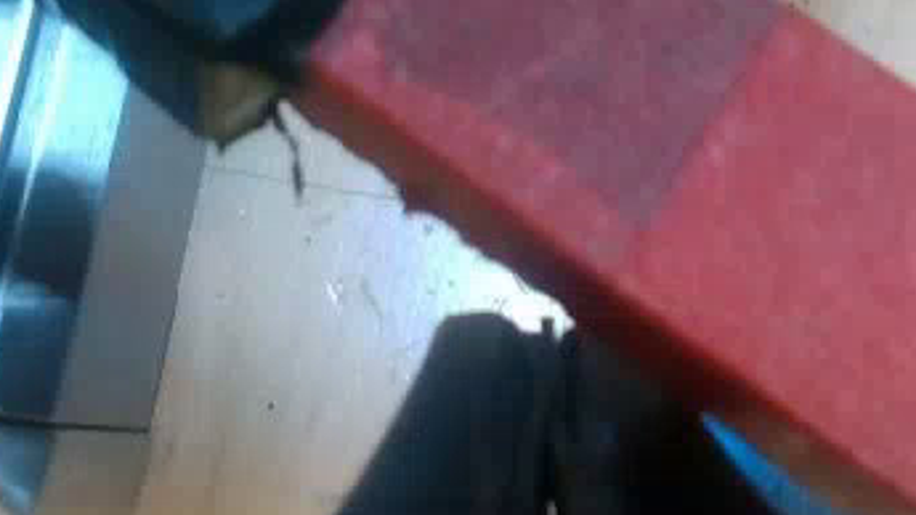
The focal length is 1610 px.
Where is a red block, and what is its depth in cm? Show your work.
Pixel: (792, 232)
Edge pixels: (622, 342), (825, 31)
Apparent span = √((825 - 622)² + (342 - 31)²) = 371 px
Actual span ≈ 2.2 cm
Depth = focal length · actual span / apparent span = 1610 · 2.2 / 371 = 9.5 cm
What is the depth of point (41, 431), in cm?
21.6
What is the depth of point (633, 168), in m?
0.091
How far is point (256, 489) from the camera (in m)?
0.265
